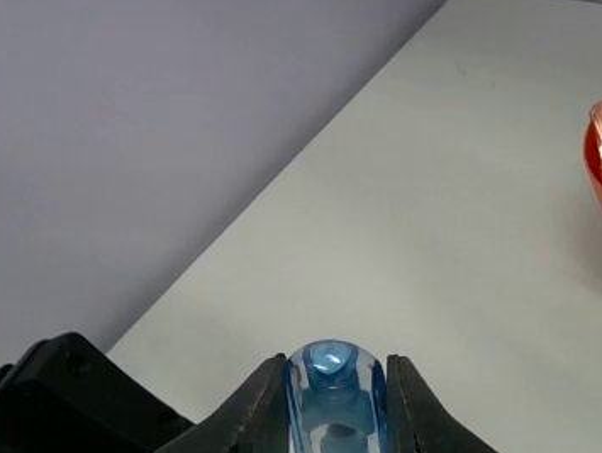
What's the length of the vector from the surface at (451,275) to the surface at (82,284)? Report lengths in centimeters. Looks like 44.3 cm.
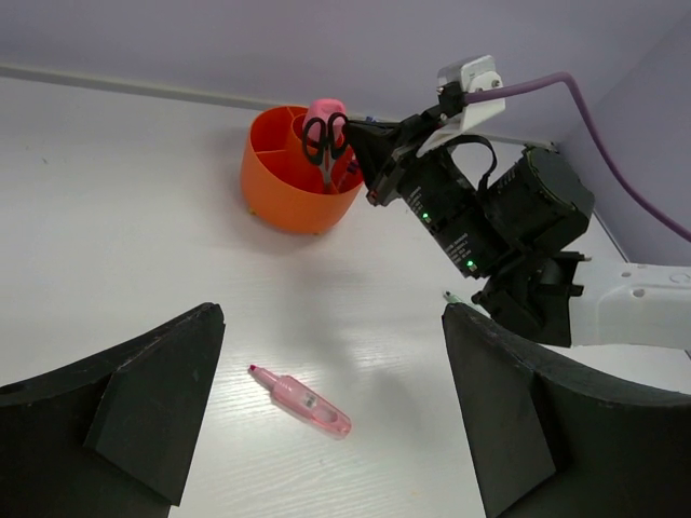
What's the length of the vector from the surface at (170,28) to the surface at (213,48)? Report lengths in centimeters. Looks like 5.9 cm.
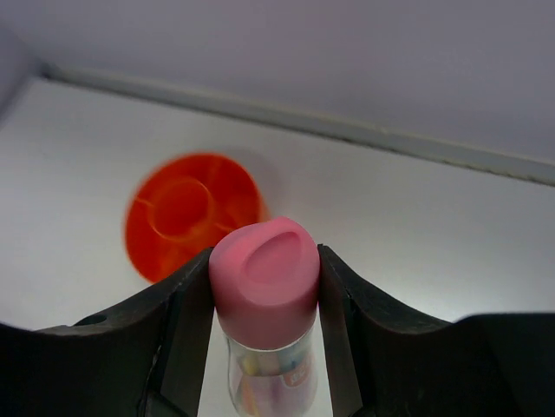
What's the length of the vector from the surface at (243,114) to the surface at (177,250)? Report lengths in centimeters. Looks like 24.9 cm.
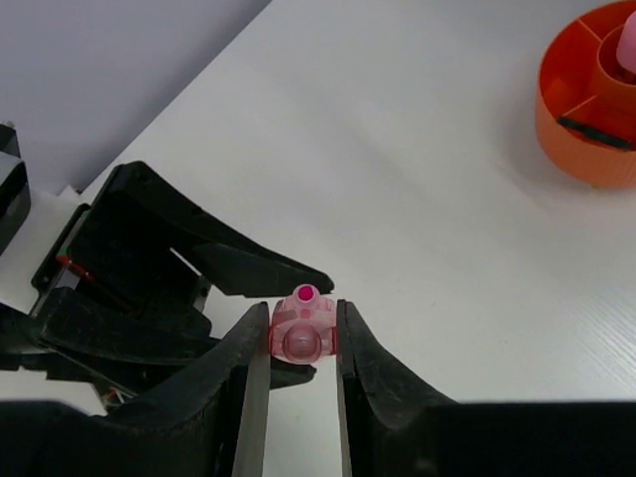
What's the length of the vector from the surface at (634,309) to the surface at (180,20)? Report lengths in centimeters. Looks like 64.0 cm.
